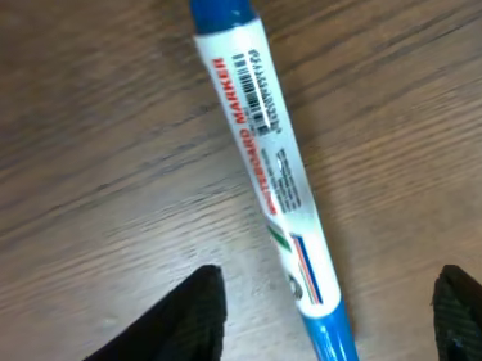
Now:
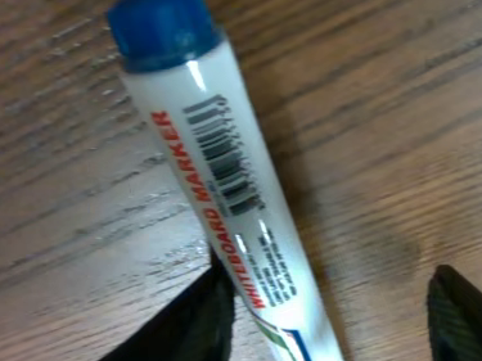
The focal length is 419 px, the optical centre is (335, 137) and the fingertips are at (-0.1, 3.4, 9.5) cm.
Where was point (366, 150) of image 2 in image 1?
[352, 104]
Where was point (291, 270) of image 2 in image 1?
[297, 185]
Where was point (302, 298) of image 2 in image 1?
[305, 210]
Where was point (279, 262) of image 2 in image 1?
[289, 177]
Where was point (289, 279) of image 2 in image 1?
[296, 192]
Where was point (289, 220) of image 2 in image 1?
[297, 152]
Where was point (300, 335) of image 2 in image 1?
[303, 241]
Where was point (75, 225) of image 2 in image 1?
[143, 158]
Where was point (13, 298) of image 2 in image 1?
[92, 219]
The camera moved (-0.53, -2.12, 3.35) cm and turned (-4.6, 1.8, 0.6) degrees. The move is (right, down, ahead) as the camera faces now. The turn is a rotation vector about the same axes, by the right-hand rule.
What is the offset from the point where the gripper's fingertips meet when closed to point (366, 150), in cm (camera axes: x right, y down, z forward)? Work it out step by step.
In image 1: (352, 104)
Lens distortion: small
Without the rotation = (352, 104) rotated by (4.6, -1.8, -0.6) degrees = (338, 70)
Parallax in y = 70 - 150 = -80 px
Pixels from centre = 70 - 137 = -67 px
Depth = (focal length * move down - pixels from centre * move ahead) / parallax = (419 * (-2.12) - (-67) * 3.35) / (-80) = (-888.28 - (-224.45)) / (-80) = -663.83 / (-80) = 8.3 cm
Right of the camera = (x - centre x) * depth / focal length = (366 - 335) * 8.3 / 419 = 0.6 cm
Down from the camera = (y - centre y) * depth / focal length = (150 - 137) * 8.3 / 419 = 0.3 cm
From the fingertips = (right, down, depth) - fingertips = (0.6, 0.3, 8.3) - (-0.1, 3.4, 9.5) = (0.7, -3.1, -1.2) cm
Between the fingers? no
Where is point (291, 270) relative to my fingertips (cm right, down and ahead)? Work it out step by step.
In image 1: (297, 185)
Lens distortion: small
Without the rotation = (297, 185) rotated by (4.6, -1.8, -0.6) degrees = (284, 152)
Parallax in y = 152 - 270 = -118 px
Pixels from centre = 152 - 137 = 15 px
Depth = (focal length * move down - pixels from centre * move ahead) / parallax = (419 * (-2.12) - 15 * 3.35) / (-118) = (-888.28 - 50.25) / (-118) = -938.53 / (-118) = 8.0 cm
Right of the camera = (x - centre x) * depth / focal length = (291 - 335) * 8.0 / 419 = -0.8 cm
Down from the camera = (y - centre y) * depth / focal length = (270 - 137) * 8.0 / 419 = 2.5 cm
From the fingertips = (right, down, depth) - fingertips = (-0.8, 2.5, 8.0) - (-0.1, 3.4, 9.5) = (-0.7, -0.9, -1.5) cm
Between the fingers? maybe
